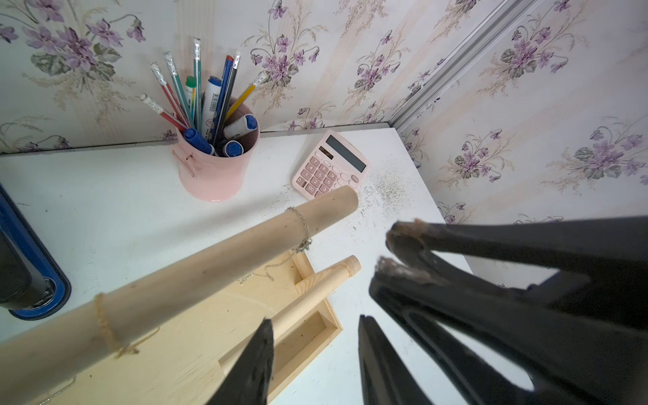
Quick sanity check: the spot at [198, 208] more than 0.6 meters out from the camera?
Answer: nope
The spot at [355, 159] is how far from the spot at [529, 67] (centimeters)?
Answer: 39.3
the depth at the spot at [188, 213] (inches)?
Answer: 12.8
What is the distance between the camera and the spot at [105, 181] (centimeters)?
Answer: 29.3
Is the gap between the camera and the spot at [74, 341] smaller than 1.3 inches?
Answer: nope
